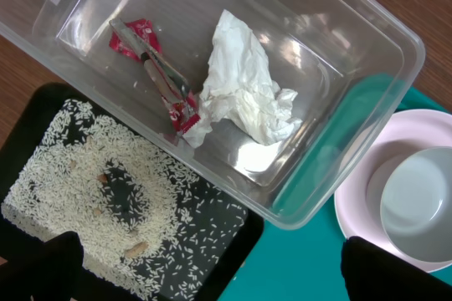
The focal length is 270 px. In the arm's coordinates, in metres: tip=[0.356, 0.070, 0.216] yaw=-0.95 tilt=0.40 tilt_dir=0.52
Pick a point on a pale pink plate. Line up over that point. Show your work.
Pale pink plate: pixel (419, 130)
Going straight down, the gripper lands at: (206, 185)
Gap right in the picture ≈ 0.244 m
Gap up in the picture ≈ 0.048 m
Picture right, in the arm's axes = (cos(yaw), sin(yaw)) = (cos(-0.95), sin(-0.95)) = (0.582, -0.813)
Picture up, in the arm's axes = (-sin(yaw), cos(yaw)) = (0.813, 0.582)
Move = gap right × picture right + gap up × picture up = 0.244 × (0.582, -0.813) + 0.048 × (0.813, 0.582) = (0.181, -0.170) m
New position = tip + move = (0.356, 0.070) + (0.181, -0.170) = (0.537, -0.100) m
Length of the move = √(0.181² + (-0.170)²) = 0.248 m
Lined up before moving (within 0.02 m)? 0.248 ≥ 0.02, so no
